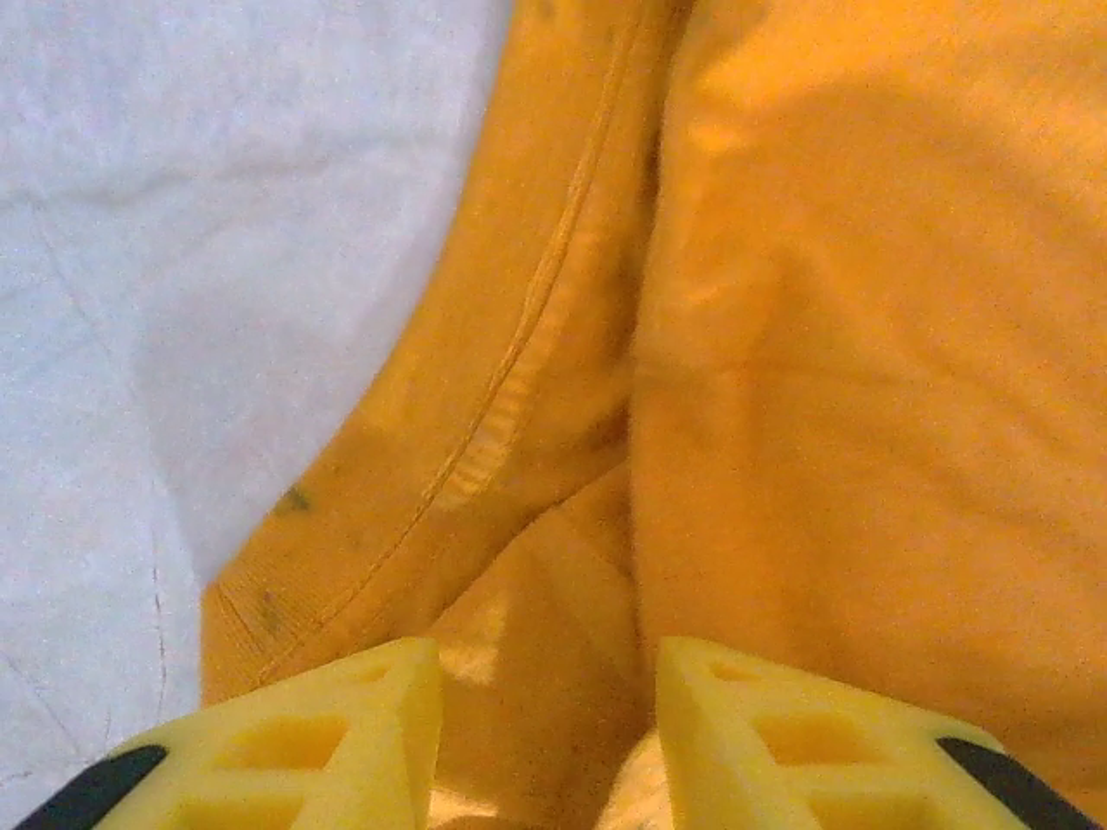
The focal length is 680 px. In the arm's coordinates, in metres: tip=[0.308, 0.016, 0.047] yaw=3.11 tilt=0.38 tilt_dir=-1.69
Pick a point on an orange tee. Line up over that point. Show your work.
Orange tee: pixel (831, 346)
Spot straight below the gripper: (544, 620)
Gap right in the picture: about 0.046 m
Gap up in the picture: about 0.044 m
Picture right, in the arm's axes = (cos(yaw), sin(yaw)) = (cos(3.11), sin(3.11)) = (-1.000, 0.032)
Picture up, in the arm's axes = (-sin(yaw), cos(yaw)) = (-0.032, -1.000)
Move = gap right * picture right + gap up * picture up = 0.046 * (-1.000, 0.032) + 0.044 * (-0.032, -1.000) = (-0.047, -0.043) m
Target = tip + move = (0.308, 0.016) + (-0.047, -0.043) = (0.261, -0.027) m
Length of the move = sqrt((-0.047)^2 + (-0.043)^2) = 0.064 m
Lined up already (within 0.02 m)? 0.064 >= 0.02, so no
